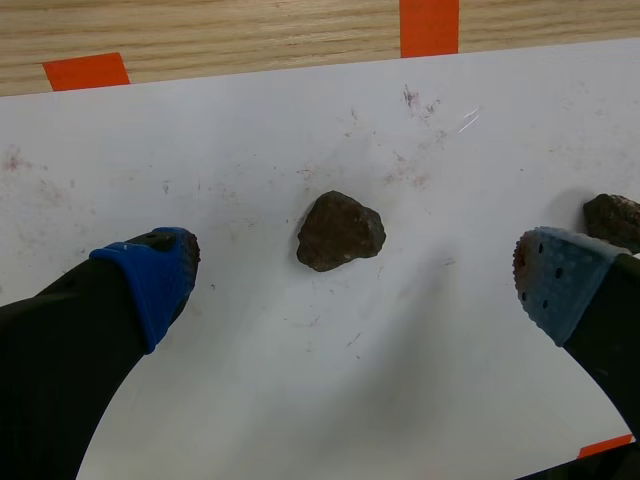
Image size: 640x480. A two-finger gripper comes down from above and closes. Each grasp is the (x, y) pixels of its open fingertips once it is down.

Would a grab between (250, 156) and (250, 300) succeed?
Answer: No

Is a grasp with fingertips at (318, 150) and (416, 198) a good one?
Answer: No

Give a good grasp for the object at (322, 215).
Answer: [[288, 203], [381, 253]]

